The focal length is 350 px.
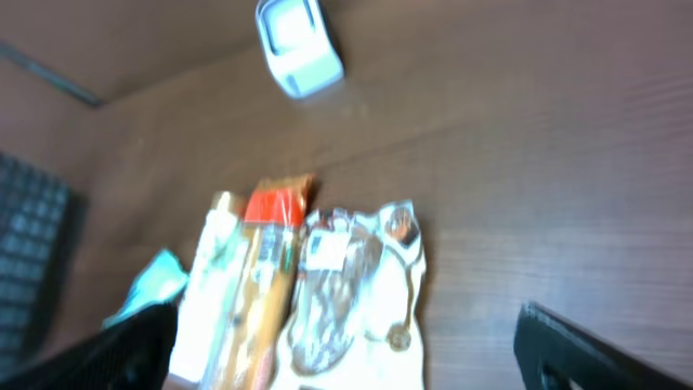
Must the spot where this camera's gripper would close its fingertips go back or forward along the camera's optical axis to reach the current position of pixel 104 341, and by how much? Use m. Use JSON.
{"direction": "back", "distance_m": 0.026}

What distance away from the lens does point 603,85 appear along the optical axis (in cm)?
29.2

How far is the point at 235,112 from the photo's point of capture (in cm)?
55.2

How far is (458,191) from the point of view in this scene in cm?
32.5

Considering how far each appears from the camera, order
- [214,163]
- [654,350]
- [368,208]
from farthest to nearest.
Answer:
1. [214,163]
2. [368,208]
3. [654,350]

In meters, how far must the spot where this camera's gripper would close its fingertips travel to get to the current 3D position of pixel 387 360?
0.223

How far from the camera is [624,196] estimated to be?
0.849 feet

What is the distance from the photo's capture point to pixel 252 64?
0.577 m

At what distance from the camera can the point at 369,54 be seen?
1.460 ft

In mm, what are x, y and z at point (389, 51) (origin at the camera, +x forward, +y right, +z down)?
(431, 56, -175)

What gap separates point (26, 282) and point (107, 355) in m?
0.689

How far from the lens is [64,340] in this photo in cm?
57.8

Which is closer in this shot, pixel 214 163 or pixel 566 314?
pixel 566 314

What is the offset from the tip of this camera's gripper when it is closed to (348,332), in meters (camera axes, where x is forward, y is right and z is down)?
(0.214, 0.004, 0.087)

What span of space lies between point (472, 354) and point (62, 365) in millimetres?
278

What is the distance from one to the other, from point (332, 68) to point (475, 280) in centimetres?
30.4

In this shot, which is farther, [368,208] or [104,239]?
[104,239]

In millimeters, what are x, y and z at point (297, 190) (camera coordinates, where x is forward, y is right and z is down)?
(389, -51, -4)

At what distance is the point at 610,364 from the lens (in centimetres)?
6.2

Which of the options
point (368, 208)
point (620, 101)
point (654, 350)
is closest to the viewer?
point (654, 350)

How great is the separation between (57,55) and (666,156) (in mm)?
1035

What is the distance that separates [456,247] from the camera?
30.8cm

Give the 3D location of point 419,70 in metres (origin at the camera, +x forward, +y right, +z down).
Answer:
(0.396, 0.086, -0.139)

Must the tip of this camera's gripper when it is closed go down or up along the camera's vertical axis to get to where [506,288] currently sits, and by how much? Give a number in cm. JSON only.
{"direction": "down", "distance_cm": 4.1}

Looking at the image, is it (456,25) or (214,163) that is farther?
(214,163)

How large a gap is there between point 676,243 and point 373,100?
0.983 feet

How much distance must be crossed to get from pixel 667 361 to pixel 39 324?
2.586ft
